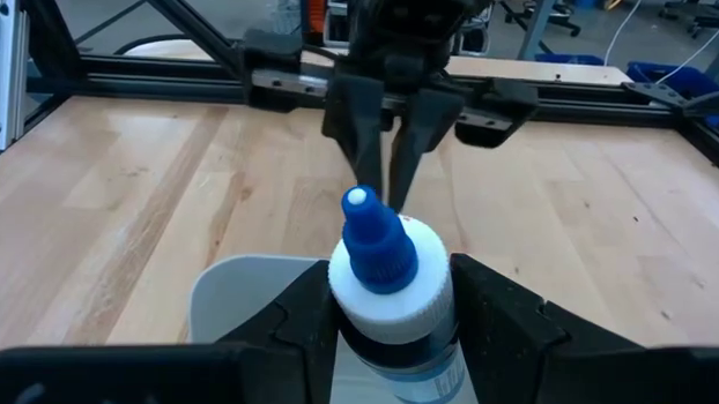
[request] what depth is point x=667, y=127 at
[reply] The range from the camera to point x=667, y=127 is 44.7 centimetres.
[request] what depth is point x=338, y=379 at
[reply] The range from the camera to point x=338, y=379 is 21.4 centimetres.
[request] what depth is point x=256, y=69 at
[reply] The range from the camera to point x=256, y=69 is 22.2 centimetres.
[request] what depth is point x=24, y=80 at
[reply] The range from the camera to point x=24, y=80 is 36.6 centimetres.
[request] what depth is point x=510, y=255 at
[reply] The range from the camera to point x=510, y=255 is 29.1 centimetres.
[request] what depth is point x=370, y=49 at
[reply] The range from the camera to point x=370, y=49 is 22.4 centimetres.
